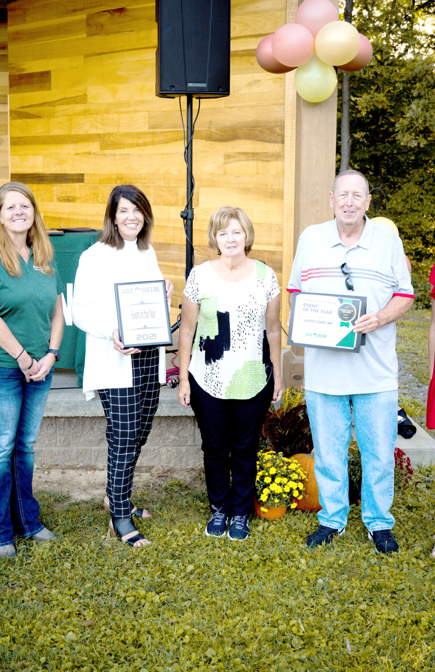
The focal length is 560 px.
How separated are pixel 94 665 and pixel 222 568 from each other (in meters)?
0.75

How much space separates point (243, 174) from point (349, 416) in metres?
3.17

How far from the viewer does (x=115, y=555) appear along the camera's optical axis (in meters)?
2.72

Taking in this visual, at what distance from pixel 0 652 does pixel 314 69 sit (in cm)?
362

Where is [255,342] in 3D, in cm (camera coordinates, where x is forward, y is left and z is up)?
(269, -19, -3)

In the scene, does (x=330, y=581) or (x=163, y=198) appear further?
(x=163, y=198)

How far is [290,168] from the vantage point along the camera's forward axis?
5.00m

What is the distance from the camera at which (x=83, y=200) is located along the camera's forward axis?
21.1 ft

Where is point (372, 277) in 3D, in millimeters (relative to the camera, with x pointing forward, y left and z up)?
(2512, -699, 265)

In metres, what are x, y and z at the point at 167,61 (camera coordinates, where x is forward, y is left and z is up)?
(3.81, 0.34, 1.88)

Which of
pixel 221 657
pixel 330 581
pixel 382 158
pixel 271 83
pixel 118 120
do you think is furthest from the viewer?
pixel 382 158

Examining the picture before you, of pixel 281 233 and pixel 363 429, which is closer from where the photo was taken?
pixel 363 429

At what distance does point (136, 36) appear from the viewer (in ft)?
18.8

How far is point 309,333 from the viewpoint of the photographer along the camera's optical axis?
2518mm

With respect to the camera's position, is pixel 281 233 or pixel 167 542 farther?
pixel 281 233

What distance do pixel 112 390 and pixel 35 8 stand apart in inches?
229

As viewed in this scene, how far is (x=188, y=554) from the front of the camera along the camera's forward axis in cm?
272

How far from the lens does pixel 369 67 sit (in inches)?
511

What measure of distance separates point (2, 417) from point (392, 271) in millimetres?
1914

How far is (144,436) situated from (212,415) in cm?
41

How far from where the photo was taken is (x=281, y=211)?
16.7 feet

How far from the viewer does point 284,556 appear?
8.83 ft

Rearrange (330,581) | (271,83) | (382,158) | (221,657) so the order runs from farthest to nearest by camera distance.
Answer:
(382,158) → (271,83) → (330,581) → (221,657)
